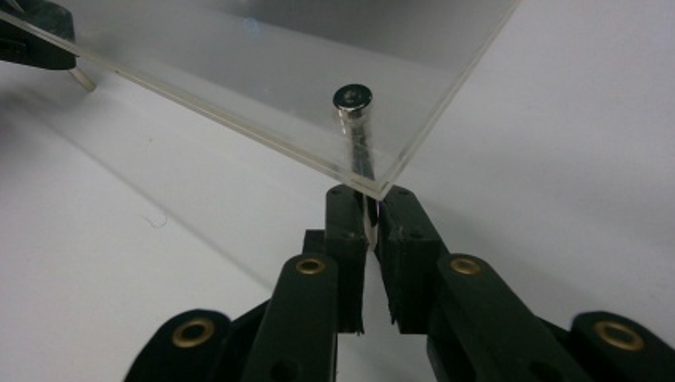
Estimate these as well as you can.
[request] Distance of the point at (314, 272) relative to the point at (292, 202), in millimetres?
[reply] Roughly 78 mm
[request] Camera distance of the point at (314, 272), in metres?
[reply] Roughly 0.068 m
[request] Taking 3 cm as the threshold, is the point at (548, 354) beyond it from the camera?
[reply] Yes
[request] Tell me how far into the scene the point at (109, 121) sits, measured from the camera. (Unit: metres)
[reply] Roughly 0.203 m
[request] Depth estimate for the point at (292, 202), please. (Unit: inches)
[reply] Roughly 5.7 in
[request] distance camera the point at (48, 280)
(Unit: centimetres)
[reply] Roughly 16.1 cm
